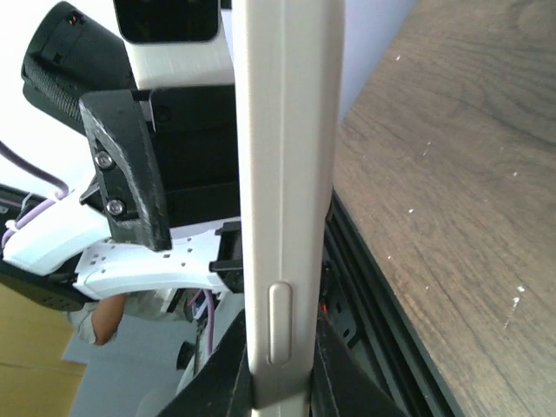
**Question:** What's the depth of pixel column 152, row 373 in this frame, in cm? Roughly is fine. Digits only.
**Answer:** 308

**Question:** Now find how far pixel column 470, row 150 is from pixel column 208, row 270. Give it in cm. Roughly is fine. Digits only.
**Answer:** 29

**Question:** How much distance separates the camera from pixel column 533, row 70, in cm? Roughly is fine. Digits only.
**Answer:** 29

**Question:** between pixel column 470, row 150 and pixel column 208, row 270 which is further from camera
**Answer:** pixel column 208, row 270

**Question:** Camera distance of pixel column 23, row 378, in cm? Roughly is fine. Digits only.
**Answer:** 274

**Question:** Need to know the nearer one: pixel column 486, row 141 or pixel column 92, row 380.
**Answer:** pixel column 486, row 141

